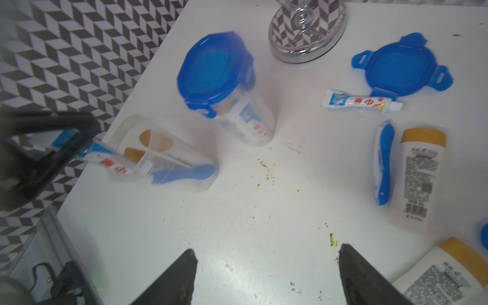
The loose blue lid seen at column 402, row 69 lies ahead of the gripper tips, along the gripper axis, by 22.1 centimetres.
The toothpaste tube seen at column 105, row 161 lies ahead of the gripper tips, along the gripper axis, by 10.1 centimetres.
The blue toothbrush seen at column 185, row 173 lies ahead of the gripper tips, along the gripper axis, by 16.0 centimetres.
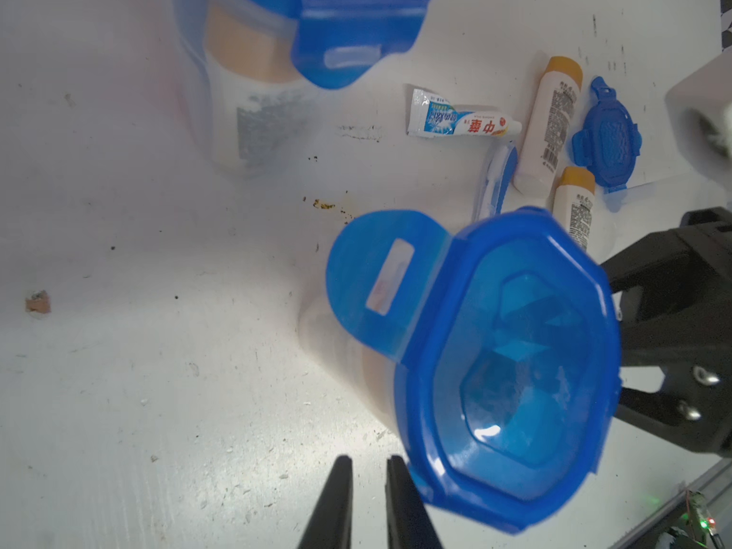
The orange-capped bottle seen at column 236, row 76 lies ahead of the gripper tips, along the gripper axis, by 4.9 centimetres.
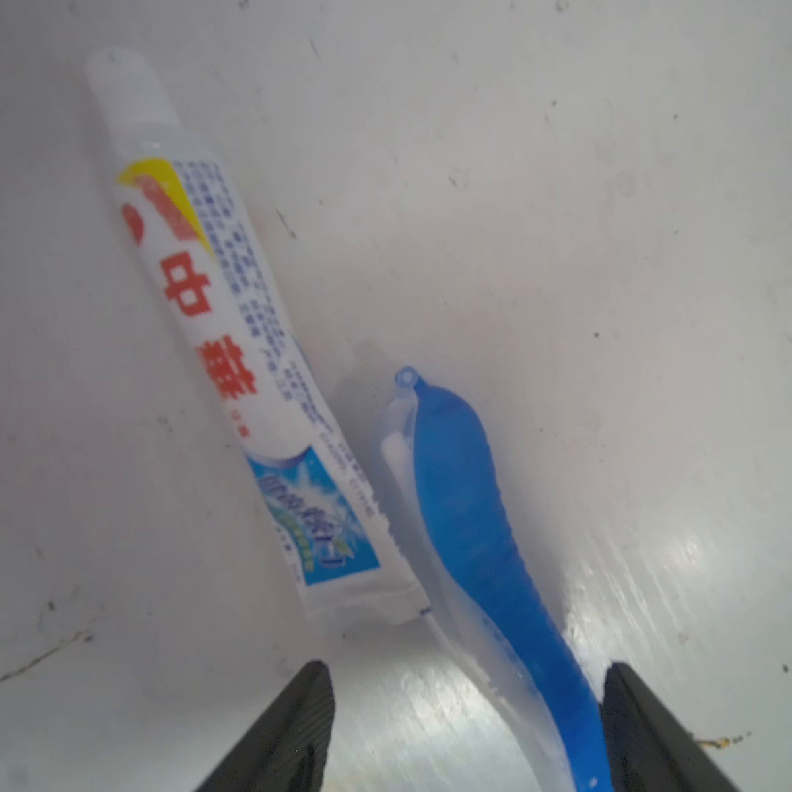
The brush seen at column 460, row 493 lies ahead of the gripper tips, along the gripper axis, by 1.3 centimetres.
